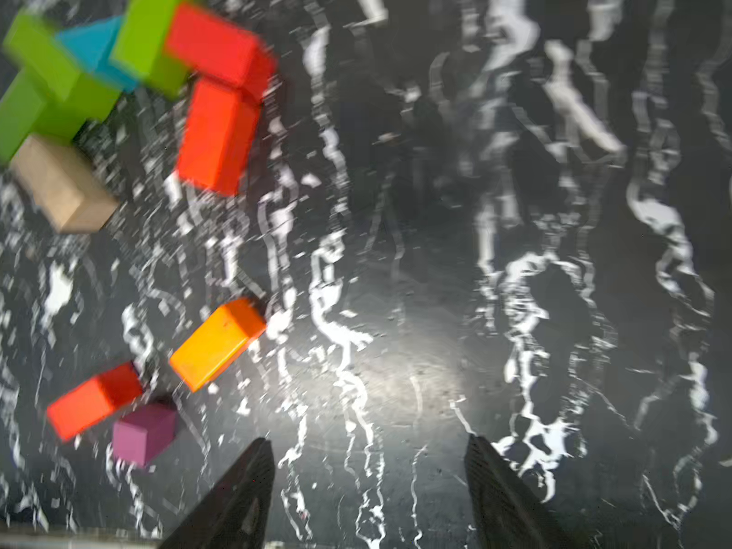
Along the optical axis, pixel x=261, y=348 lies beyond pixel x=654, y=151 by 6.3 centimetres.
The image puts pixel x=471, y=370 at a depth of 21.6 centimetres.
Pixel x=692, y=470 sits 19.7 centimetres from the camera.
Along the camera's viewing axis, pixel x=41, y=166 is 22.8 centimetres out.
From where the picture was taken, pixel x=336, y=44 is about 20.9 centimetres away.
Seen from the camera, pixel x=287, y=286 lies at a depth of 23.5 centimetres.
